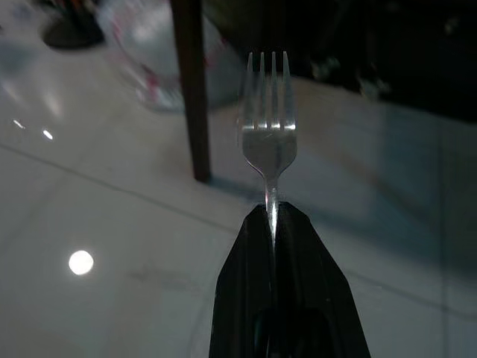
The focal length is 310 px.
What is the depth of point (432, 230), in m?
0.889
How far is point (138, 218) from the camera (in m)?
0.857
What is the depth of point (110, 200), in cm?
88.4
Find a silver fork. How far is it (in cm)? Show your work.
Position in the image: (269, 137)
Opposite edges: (242, 152), (296, 151)
Span in the image = √((296 − 242)² + (152 − 151)²) = 54 px
Physical span ≈ 2.3 cm
Depth = focal length × physical span / span in the image = 310 × 2.3 / 54 = 13.2 cm
